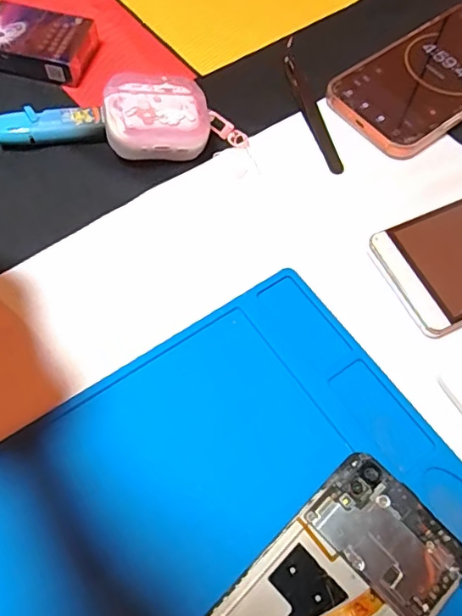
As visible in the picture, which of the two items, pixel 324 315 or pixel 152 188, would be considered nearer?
pixel 324 315

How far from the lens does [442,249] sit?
31.2cm

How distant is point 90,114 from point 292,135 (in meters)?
0.137

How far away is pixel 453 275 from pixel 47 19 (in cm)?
33.1

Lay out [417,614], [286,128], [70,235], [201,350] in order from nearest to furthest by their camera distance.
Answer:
[417,614] → [201,350] → [70,235] → [286,128]

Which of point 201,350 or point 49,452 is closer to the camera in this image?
point 49,452

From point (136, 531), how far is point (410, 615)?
0.128 m

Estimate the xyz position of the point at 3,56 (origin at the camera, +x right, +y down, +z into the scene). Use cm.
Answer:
(-15.7, -17.4, 36.3)

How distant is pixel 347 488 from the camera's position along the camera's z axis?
247 mm

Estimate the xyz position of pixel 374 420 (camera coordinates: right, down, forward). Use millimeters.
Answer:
(75, 59, 272)

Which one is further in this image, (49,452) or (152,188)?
(152,188)

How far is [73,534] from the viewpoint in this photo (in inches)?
9.61

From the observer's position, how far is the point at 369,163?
35.1 centimetres

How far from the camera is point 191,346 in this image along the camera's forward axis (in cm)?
28.6

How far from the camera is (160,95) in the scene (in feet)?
1.088

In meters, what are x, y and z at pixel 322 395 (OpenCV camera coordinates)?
(0.049, 0.047, 0.278)

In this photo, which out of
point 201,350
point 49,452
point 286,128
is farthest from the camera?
point 286,128

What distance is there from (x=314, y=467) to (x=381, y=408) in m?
0.049

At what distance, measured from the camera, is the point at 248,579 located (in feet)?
0.758

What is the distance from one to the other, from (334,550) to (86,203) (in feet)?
0.783

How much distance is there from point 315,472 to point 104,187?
211 mm

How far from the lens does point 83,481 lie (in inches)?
10.02

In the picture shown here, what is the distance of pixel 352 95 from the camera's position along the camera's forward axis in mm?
370
